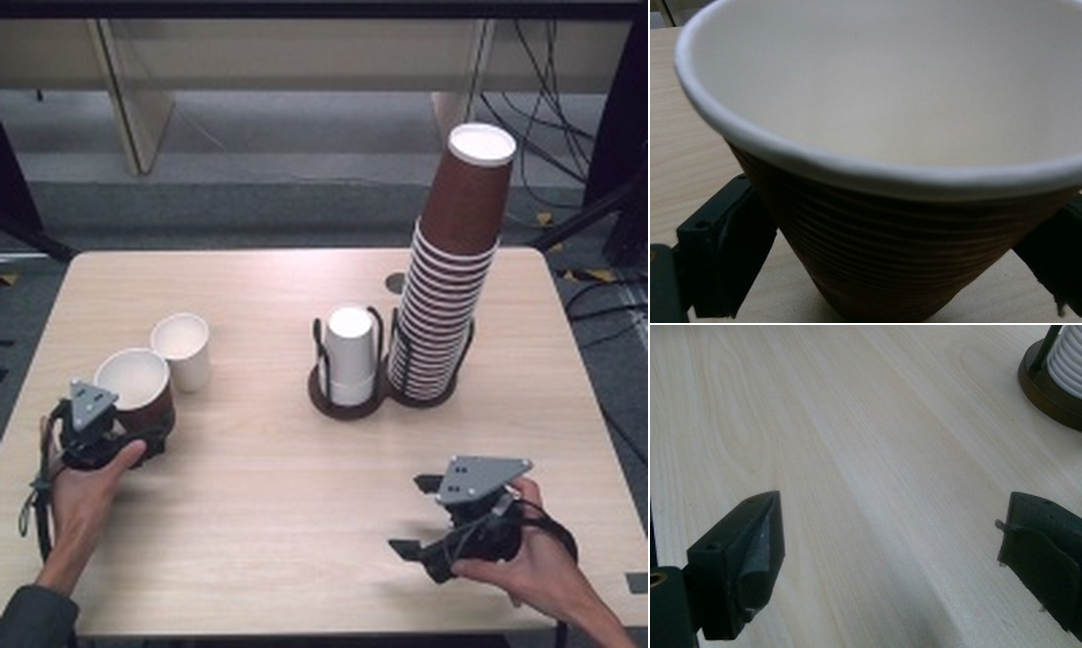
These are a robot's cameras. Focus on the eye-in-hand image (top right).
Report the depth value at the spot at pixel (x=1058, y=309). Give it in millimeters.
About 123 millimeters.
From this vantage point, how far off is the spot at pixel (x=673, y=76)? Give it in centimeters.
Roughly 25.6 centimeters.
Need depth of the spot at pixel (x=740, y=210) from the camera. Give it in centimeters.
About 7.4 centimeters from the camera.
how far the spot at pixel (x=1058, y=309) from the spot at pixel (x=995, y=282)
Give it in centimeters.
approx 2.5 centimeters
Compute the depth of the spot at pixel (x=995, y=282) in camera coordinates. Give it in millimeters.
133 millimeters.
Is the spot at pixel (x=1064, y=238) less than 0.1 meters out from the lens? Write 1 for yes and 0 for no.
1
